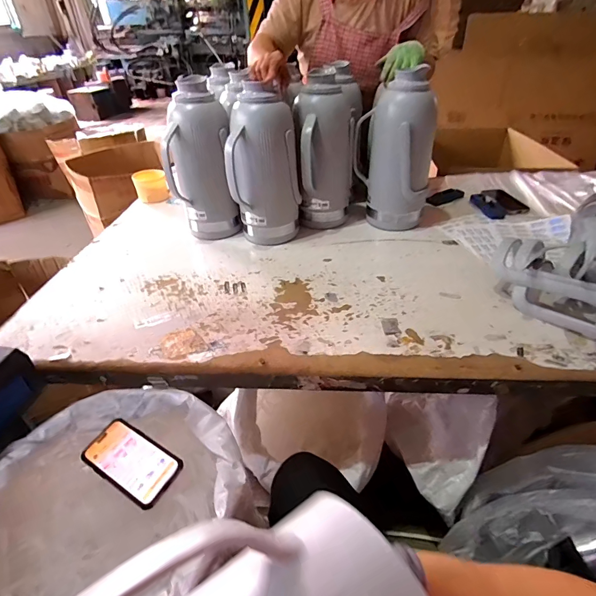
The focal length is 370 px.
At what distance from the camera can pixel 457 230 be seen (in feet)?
3.394

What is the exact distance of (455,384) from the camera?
2.036 feet

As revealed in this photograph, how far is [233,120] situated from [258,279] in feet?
1.229

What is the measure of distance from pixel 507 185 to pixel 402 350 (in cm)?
95.0

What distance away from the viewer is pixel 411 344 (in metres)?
0.674

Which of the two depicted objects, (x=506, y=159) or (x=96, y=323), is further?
(x=506, y=159)

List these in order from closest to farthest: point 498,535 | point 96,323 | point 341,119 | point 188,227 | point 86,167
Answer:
point 498,535
point 96,323
point 341,119
point 188,227
point 86,167

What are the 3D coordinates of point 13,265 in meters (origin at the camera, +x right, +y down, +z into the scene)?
(-0.985, -0.112, 1.269)

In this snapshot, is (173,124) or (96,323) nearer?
(96,323)

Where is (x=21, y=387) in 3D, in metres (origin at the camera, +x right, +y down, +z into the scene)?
(-0.447, 0.145, 0.592)

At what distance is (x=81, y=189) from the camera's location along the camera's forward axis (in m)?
1.995

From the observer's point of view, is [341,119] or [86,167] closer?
[341,119]

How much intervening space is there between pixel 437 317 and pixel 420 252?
276mm

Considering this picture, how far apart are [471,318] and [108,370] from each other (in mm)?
690

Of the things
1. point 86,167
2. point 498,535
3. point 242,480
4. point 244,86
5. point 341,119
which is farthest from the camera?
point 86,167

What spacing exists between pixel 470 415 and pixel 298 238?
621mm

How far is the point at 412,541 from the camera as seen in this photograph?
35.64 inches

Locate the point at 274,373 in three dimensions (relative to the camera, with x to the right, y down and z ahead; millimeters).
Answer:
(-40, 131, 639)

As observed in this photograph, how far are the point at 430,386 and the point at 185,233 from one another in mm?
765

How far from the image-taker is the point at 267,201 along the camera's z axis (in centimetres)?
93.7

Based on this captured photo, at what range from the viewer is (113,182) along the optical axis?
6.385 ft

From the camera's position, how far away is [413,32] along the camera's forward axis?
1090mm

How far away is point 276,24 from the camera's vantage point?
40.89 inches
